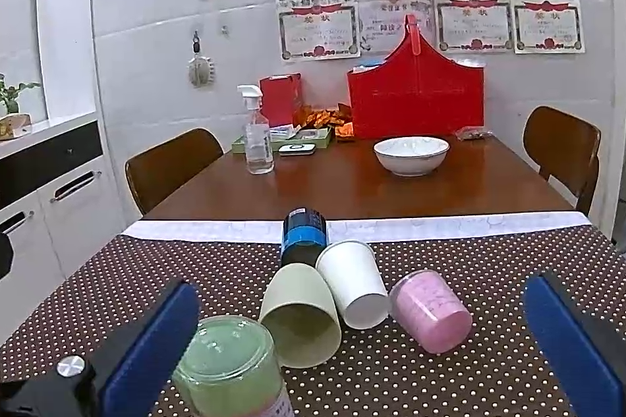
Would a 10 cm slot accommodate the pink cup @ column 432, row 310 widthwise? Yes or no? yes
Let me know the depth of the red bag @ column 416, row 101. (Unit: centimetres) around 118.7 cm
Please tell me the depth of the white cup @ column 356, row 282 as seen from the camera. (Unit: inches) around 16.1 in
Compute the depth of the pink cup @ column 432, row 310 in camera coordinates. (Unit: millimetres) around 357 mm
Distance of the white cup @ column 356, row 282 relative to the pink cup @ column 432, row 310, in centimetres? around 8.9 cm
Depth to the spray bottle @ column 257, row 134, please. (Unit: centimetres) around 95.9 cm
